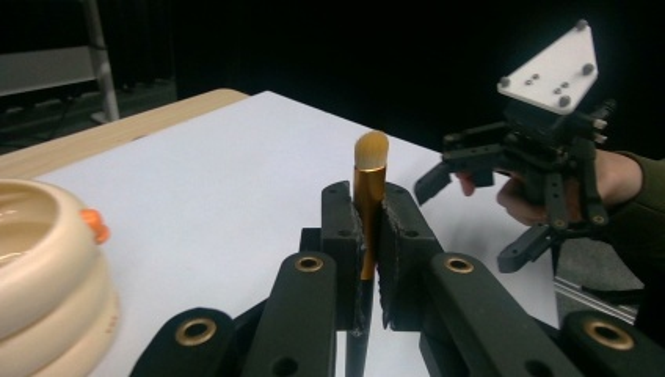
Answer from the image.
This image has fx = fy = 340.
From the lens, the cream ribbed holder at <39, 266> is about 0.15 metres away.
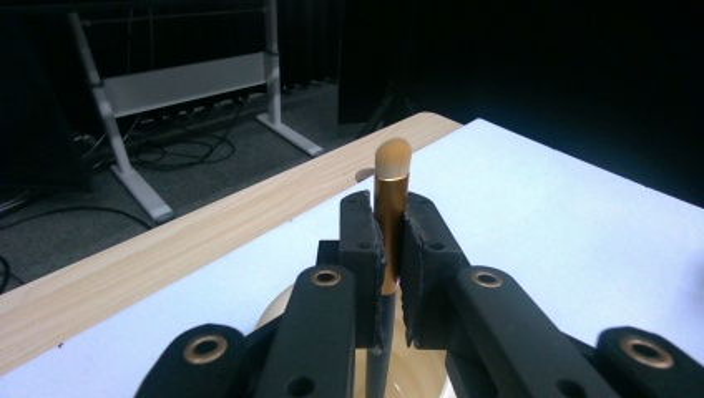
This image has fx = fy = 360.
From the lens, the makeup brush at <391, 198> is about 0.09 metres away.
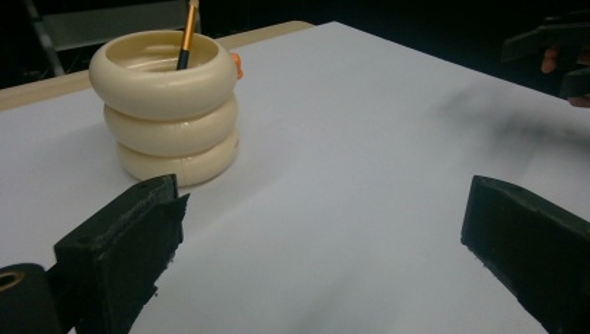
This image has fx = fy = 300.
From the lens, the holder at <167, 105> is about 0.20 metres away.
